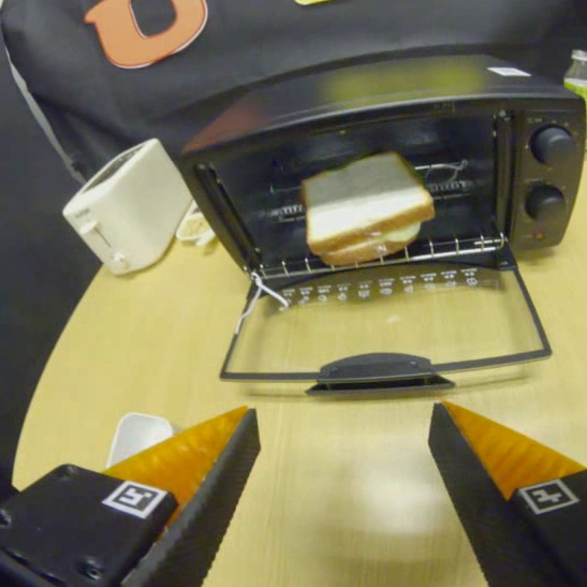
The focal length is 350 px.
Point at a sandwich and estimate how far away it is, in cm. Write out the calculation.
Pixel: (366, 206)
Edge pixels: (305, 230), (428, 189)
Size in pixels = sqrt((428 - 305)**2 + (230 - 189)**2) = 130 px
Real size ~ 10.9 cm
Distance from the camera = focal length * real size / size in pixels = 350 * 10.9 / 130 = 29.3 cm
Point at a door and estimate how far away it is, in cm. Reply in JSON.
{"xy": [390, 321], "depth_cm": 32.4}
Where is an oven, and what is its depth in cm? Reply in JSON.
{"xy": [394, 87], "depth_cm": 24.4}
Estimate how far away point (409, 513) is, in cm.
17.9
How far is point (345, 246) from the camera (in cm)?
28.1
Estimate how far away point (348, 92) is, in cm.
25.7
